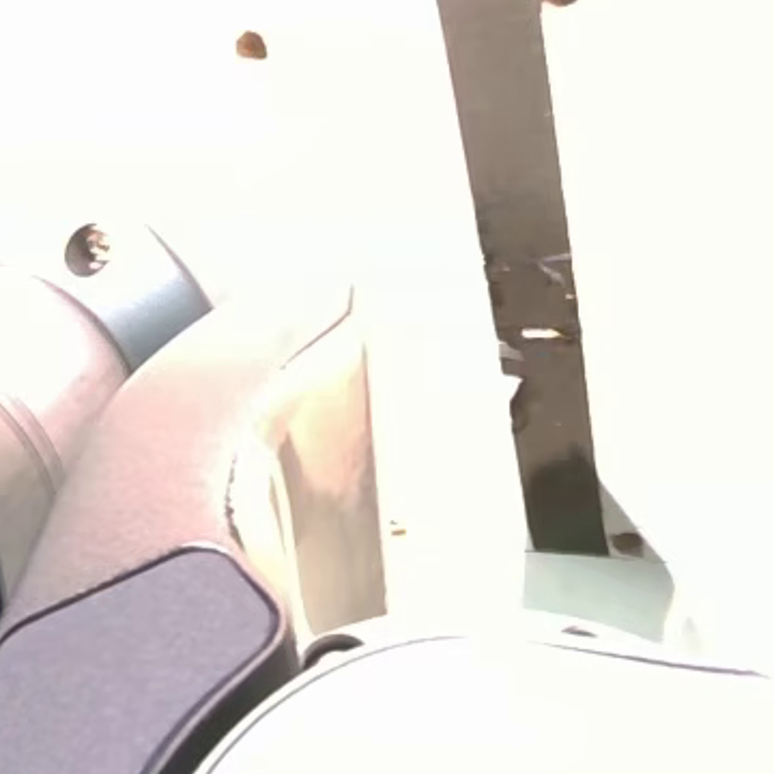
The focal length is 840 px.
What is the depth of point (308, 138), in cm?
18.4
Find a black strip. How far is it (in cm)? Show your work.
Position in the image: (523, 252)
Edge pixels: (483, 261), (568, 246)
Span in the image = √((568 − 483)² + (261 − 246)²) = 86 px
Real span ≈ 1.9 cm
Depth = focal length × real span ÷ span in the image = 840 × 1.9 ÷ 86 = 18.6 cm
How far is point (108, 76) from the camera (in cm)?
19.2
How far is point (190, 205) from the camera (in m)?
0.204
